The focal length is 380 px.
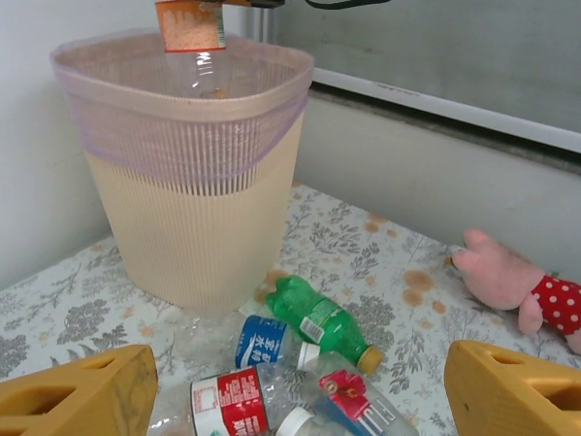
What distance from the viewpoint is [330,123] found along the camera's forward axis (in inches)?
33.89

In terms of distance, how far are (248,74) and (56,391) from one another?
52.1 cm

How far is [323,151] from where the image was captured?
0.906 meters

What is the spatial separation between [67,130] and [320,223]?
0.431 m

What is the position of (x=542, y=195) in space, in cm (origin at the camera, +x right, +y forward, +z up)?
(45.1, 67.5, 4.0)

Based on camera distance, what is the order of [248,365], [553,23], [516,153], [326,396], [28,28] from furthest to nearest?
[516,153]
[553,23]
[28,28]
[248,365]
[326,396]

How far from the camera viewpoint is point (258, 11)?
74.8 centimetres

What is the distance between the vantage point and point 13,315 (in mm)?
488

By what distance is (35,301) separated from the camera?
0.508m

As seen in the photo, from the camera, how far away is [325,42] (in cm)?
75.7

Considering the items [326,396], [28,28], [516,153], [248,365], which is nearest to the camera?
[326,396]

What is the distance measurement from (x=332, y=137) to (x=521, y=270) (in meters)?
0.492

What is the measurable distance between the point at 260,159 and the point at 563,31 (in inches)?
19.49

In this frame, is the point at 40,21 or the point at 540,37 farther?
the point at 540,37

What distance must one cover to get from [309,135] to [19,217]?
597 mm

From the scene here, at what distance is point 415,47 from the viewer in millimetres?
667

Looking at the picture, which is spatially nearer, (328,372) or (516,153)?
(328,372)

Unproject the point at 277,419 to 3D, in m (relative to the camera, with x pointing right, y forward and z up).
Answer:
(-0.012, 0.358, -0.191)

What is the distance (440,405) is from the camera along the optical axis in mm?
432

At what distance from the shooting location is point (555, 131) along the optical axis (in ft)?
1.957

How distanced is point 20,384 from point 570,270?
85.6 centimetres

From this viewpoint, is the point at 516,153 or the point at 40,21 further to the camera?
the point at 516,153

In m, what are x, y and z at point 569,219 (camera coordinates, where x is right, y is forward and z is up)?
(0.495, 0.667, -0.003)
